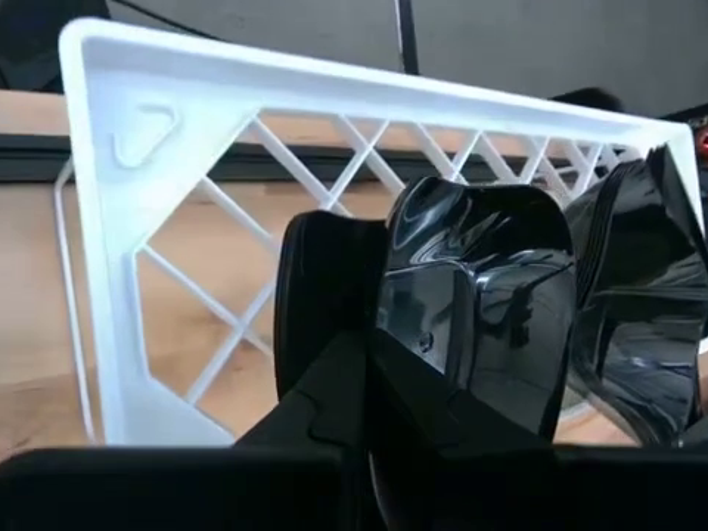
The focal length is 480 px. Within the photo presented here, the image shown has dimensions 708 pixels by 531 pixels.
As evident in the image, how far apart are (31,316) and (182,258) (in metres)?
0.078

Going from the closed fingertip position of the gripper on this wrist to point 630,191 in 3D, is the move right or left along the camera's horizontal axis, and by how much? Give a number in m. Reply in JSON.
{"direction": "right", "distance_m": 0.116}

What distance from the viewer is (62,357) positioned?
22.1cm

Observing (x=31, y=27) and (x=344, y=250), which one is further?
(x=31, y=27)

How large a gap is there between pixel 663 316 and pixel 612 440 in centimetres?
36.8

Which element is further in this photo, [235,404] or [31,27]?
[31,27]

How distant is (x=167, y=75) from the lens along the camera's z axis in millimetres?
122

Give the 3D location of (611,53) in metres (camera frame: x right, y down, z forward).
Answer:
(1.244, -1.027, 2.402)

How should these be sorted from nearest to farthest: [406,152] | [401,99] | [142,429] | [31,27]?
[142,429] → [401,99] → [406,152] → [31,27]

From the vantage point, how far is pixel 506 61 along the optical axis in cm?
190.8

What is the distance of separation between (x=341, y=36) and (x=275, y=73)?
1.443 metres

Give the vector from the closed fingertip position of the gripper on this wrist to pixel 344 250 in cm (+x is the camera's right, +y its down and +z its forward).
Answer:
(-0.5, -2.4, 0.7)

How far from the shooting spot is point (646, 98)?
102.18 inches

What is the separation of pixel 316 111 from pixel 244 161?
142 millimetres

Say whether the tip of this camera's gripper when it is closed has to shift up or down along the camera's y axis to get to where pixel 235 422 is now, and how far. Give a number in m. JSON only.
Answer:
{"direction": "down", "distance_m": 0.072}

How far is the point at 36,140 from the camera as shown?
0.689 ft

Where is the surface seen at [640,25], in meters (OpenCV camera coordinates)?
(1.504, -1.261, 2.614)

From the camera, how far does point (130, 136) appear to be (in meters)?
0.117

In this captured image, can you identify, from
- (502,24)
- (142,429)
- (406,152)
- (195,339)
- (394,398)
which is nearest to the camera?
(394,398)

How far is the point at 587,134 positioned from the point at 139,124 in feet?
0.702

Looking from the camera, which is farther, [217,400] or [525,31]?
[525,31]

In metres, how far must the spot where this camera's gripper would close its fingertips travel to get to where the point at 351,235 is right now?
0.029

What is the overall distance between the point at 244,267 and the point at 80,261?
8.9cm

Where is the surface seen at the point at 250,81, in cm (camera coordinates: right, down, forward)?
(-3.0, -5.2, 13.5)

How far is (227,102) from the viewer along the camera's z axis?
0.133m

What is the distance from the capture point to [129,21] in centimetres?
106.6

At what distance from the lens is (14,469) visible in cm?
3.3
